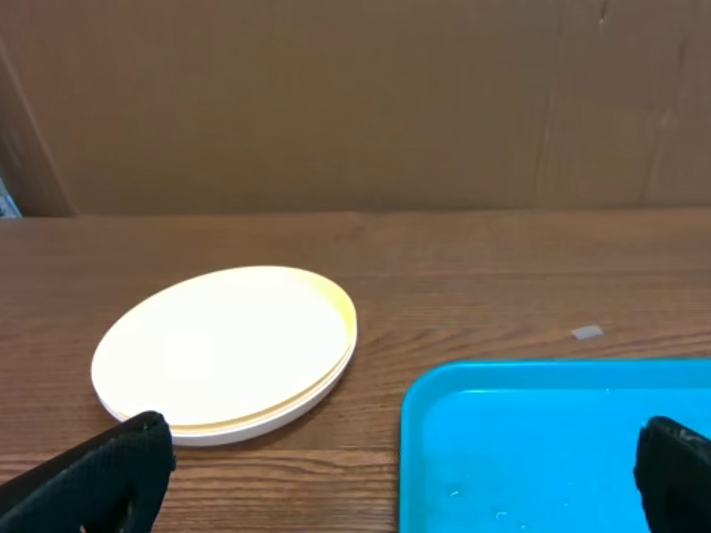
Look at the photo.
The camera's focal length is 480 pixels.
1. How much space is there between your fingertips and the tray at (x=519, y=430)?
The gap is 23.7 cm.
